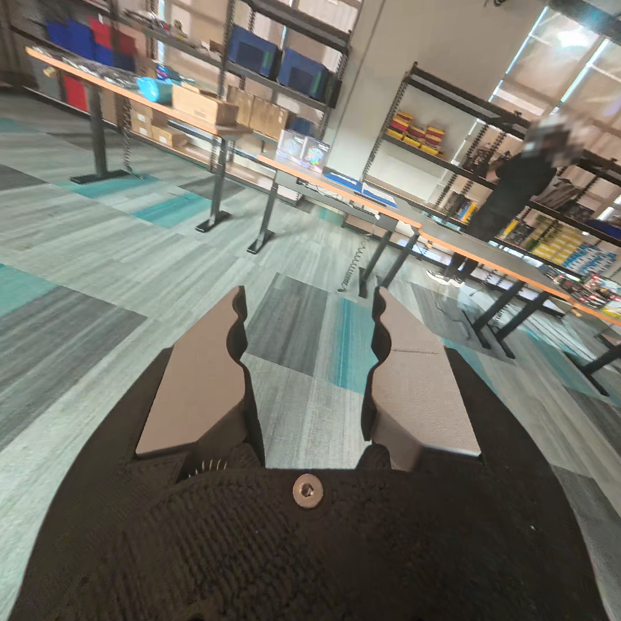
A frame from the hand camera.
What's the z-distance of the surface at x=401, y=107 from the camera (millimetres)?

3365 mm

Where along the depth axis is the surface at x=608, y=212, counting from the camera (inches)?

145.0 in

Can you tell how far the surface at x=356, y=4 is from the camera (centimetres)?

297.7 cm

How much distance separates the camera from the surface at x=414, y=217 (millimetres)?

1979 mm

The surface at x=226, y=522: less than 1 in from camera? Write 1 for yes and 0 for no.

0

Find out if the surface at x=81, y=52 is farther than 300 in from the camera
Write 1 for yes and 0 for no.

0

